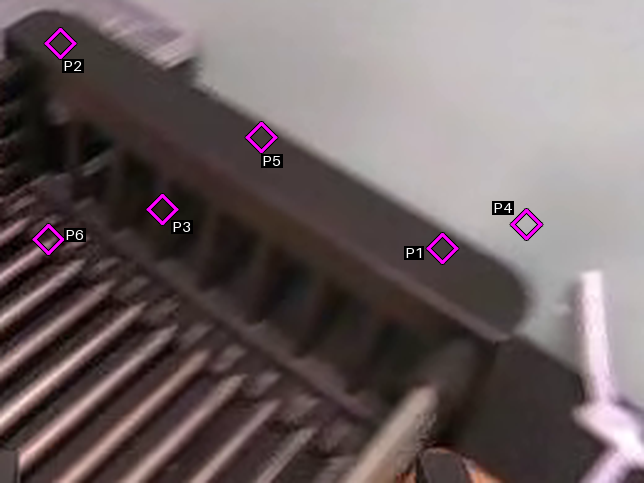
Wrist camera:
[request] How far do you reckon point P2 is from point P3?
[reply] ~7.4 cm.
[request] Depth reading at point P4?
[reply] ~39.7 cm.
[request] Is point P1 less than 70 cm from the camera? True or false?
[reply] True.
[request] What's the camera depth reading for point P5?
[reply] ~33.6 cm.
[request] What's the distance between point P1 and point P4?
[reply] ~9.5 cm.
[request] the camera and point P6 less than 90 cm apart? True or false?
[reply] True.
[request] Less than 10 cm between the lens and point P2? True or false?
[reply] False.
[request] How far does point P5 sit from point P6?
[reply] ~10.8 cm.
